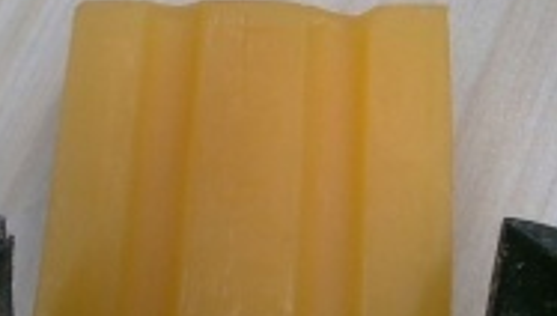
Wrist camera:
**Question:** Can you tell how far the block at pixel (239, 305) is from the camera? (in inches)
**Answer:** 4.3 inches

**Question:** How far does the spot at (34, 245) lie from the point of view of this shot? (in inches)
**Answer:** 5.5 inches

**Question:** which is nearer, the spot at (186, 156) or the spot at (1, 61)
**Answer:** the spot at (186, 156)

**Question:** nearer the camera? the spot at (433, 192) or the spot at (543, 111)
**Answer:** the spot at (433, 192)

**Question:** Not the pixel distance, the real one: how far is the spot at (305, 58) from the block at pixel (239, 305)? (in inches)
**Answer:** 1.8 inches

